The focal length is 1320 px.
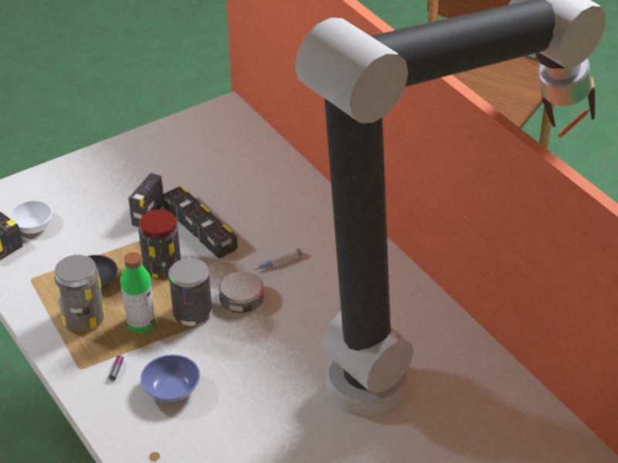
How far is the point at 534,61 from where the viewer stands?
3.686 m

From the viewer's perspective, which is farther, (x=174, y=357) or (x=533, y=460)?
(x=174, y=357)

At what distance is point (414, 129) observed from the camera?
2.391m

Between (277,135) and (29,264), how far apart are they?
62.8 cm

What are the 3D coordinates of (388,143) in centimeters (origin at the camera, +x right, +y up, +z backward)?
(15.1, 16.5, -249.2)

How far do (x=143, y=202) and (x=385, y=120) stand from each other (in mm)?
521

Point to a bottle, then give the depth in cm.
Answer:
(137, 295), 238.0 cm

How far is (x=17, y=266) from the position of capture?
101.71 inches

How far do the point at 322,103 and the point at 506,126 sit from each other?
1.969 feet

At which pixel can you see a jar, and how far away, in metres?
(79, 292), 2.377 metres

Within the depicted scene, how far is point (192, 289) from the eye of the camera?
239.2 centimetres

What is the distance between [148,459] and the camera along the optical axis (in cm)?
222.6

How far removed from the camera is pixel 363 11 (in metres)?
2.407

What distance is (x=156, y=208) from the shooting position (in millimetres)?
2693

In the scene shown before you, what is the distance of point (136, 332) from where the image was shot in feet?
8.020

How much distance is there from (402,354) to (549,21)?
61.0 cm

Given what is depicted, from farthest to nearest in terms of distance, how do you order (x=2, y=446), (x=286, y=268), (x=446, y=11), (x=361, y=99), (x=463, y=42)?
(x=446, y=11) > (x=2, y=446) > (x=286, y=268) > (x=463, y=42) > (x=361, y=99)

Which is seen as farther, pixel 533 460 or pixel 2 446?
pixel 2 446

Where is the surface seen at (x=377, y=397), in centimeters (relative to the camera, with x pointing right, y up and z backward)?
(11.8, -28.7, -227.8)
